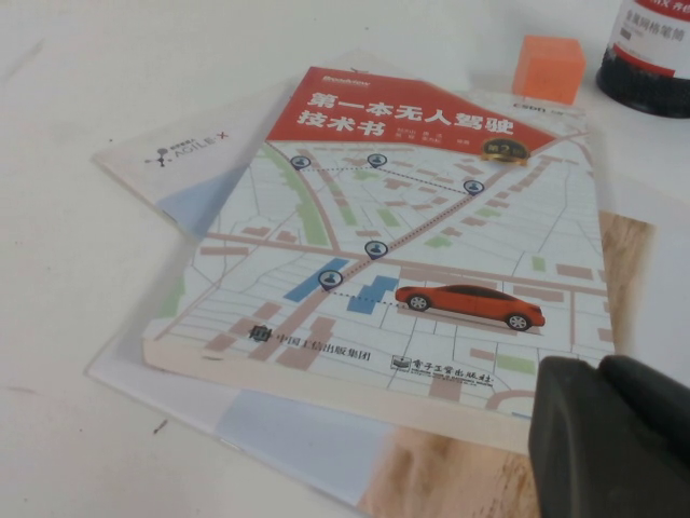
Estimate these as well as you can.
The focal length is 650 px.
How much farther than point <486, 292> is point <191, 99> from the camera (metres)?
0.161 m more distance.
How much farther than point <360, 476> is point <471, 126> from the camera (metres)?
0.165 m more distance.
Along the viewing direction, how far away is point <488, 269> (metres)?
I'd estimate 0.300 m.
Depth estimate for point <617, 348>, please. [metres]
It's roughly 0.283 m from the lens.
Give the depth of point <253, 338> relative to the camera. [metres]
Maybe 0.266 m.
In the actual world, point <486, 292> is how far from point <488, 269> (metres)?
It's about 0.017 m.
